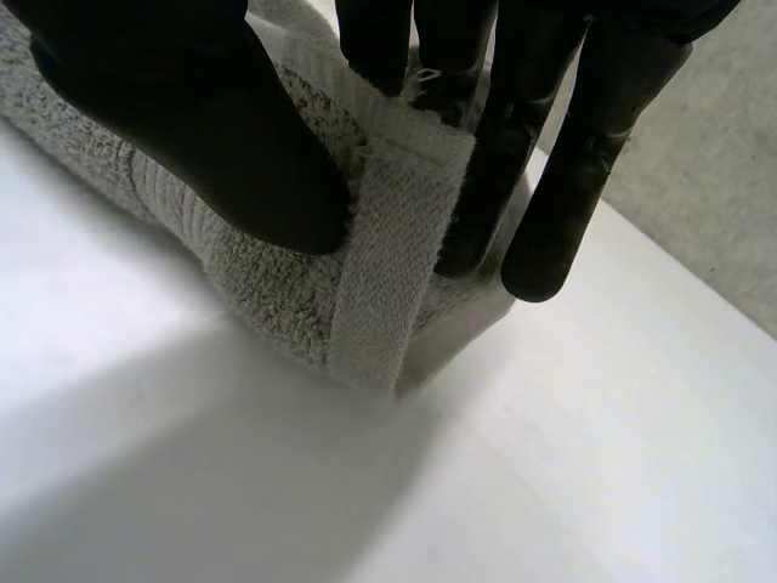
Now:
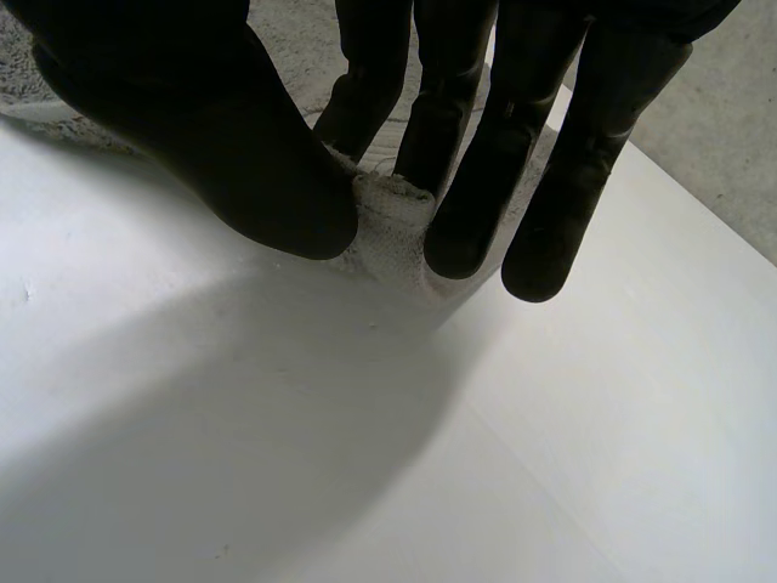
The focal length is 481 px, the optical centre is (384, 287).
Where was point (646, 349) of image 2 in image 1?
[677, 426]
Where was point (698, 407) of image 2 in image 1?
[734, 485]
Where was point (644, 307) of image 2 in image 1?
[667, 384]
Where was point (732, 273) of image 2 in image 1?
[736, 346]
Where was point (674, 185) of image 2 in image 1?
[670, 259]
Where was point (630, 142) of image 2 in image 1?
[625, 219]
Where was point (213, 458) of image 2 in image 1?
[321, 556]
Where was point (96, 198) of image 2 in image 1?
[189, 293]
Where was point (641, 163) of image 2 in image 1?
[638, 239]
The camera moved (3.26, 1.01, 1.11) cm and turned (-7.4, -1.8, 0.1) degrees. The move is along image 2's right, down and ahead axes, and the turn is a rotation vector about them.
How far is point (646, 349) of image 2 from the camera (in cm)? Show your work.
In image 1: (677, 426)
Lens distortion: small
Without the rotation = (677, 426) rotated by (7.4, 1.8, -0.1) degrees = (690, 362)
Shift in x = 690 - 646 = 44 px
Pixels from centre = 690 - 384 = 306 px
Depth = (focal length × move right - pixels from centre × move ahead) / shift = (481 × 3.26 - 306 × 1.11) / 44 = (1568.06 - 339.66) / 44 = 1228.4 / 44 = 27.9 cm
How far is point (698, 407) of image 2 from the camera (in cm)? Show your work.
In image 1: (734, 485)
Lens distortion: small
Without the rotation = (734, 485) rotated by (7.4, 1.8, -0.1) degrees = (742, 419)
Shift in x = 742 - 698 = 44 px
Pixels from centre = 742 - 384 = 358 px
Depth = (focal length × move right - pixels from centre × move ahead) / shift = (481 × 3.26 - 358 × 1.11) / 44 = (1568.06 - 397.38) / 44 = 1170.68 / 44 = 26.6 cm
